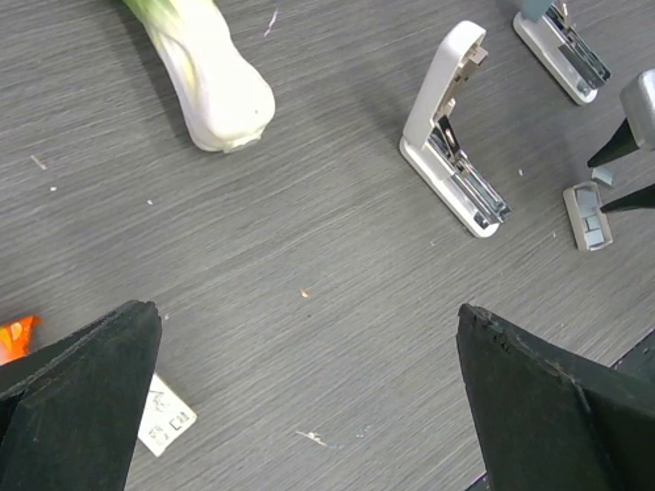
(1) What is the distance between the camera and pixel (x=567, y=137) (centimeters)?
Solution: 47.4 centimeters
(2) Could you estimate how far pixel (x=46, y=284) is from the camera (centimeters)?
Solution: 29.5 centimeters
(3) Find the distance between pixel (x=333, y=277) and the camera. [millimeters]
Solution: 365 millimeters
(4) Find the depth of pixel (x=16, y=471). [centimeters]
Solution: 7.6 centimeters
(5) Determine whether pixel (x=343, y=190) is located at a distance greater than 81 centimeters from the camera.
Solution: no
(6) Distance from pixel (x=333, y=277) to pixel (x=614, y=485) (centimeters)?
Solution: 29.5 centimeters
